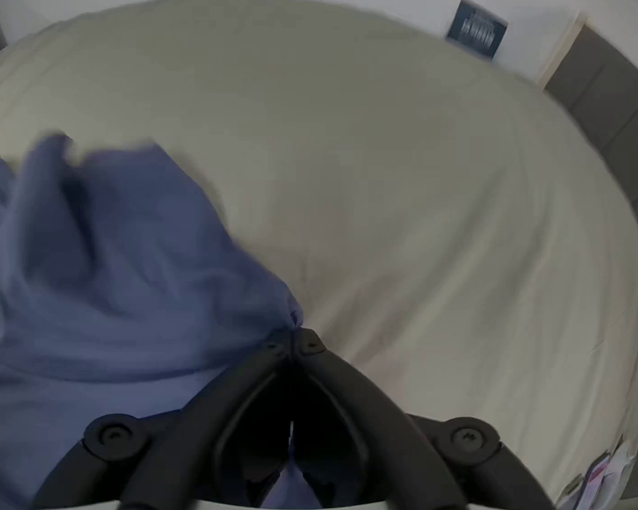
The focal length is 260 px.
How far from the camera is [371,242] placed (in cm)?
14.9

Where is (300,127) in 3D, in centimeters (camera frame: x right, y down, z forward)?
(-1.3, -9.4, 17.4)

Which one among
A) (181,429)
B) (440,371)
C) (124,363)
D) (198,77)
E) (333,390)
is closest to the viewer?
(181,429)

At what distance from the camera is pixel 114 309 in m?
0.10

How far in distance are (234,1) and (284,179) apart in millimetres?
493

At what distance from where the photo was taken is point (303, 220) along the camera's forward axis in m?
0.15

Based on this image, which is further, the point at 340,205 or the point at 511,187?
the point at 511,187

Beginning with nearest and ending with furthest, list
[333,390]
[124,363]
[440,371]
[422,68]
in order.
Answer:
[333,390] → [124,363] → [440,371] → [422,68]

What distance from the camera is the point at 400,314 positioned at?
0.14 meters

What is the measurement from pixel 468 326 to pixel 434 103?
22.9cm

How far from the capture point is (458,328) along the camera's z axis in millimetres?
141

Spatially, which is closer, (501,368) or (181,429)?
(181,429)

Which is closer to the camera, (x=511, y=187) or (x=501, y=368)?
(x=501, y=368)

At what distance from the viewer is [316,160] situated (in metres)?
0.17

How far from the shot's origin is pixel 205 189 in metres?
0.14

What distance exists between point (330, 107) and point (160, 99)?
149mm

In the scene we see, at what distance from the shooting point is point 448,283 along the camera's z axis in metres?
0.15

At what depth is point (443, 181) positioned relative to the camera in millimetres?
182

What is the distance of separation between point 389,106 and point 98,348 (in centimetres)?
28.3

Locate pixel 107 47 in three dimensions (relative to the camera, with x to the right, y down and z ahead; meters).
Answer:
(-0.299, -0.289, 0.193)

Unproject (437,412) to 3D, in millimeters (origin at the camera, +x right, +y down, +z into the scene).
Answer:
(67, 90, 120)

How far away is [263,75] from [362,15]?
382 millimetres

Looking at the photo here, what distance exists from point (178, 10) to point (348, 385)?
57.7 centimetres
